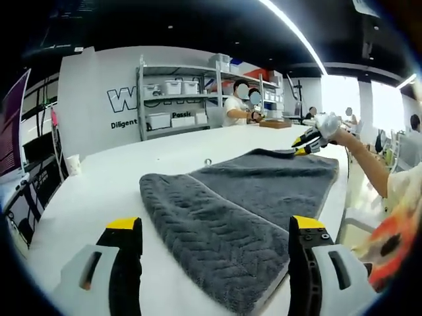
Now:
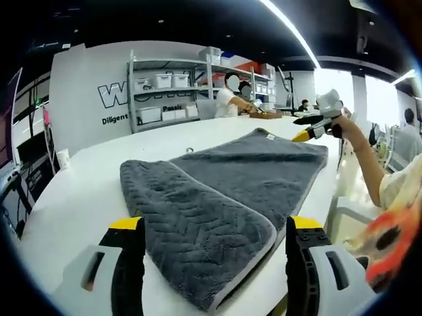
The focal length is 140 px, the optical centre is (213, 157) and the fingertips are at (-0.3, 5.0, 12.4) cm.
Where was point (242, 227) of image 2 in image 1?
[270, 242]
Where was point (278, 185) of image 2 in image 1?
[296, 201]
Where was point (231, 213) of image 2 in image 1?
[260, 230]
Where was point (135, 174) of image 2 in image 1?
[157, 189]
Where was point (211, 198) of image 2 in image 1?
[240, 216]
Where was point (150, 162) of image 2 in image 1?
[169, 176]
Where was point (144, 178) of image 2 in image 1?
[166, 194]
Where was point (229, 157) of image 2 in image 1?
[249, 172]
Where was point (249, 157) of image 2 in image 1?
[267, 172]
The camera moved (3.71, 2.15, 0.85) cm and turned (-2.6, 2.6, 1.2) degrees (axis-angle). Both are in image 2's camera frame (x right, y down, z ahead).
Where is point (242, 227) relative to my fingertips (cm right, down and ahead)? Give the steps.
Match in image 1: (270, 242)
Lens distortion: too large to triangulate
Depth by eye ≈ 15.3 cm
Right of the camera ≈ 3.5 cm
Down from the camera ≈ 8.5 cm
Offset = (right, down, depth) − fingertips = (3.5, 8.5, 15.3) − (-0.3, 5.0, 12.4) = (3.8, 3.5, 2.9) cm
If I closed now, would that point be between the fingertips? no
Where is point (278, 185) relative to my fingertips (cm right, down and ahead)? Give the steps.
Match in image 1: (296, 201)
Lens distortion: too large to triangulate
Depth by eye ≈ 22.9 cm
Right of the camera ≈ 11.7 cm
Down from the camera ≈ 5.1 cm
Offset = (right, down, depth) − fingertips = (11.7, 5.1, 22.9) − (-0.3, 5.0, 12.4) = (12.0, 0.1, 10.5) cm
If I closed now, would that point be between the fingertips? no
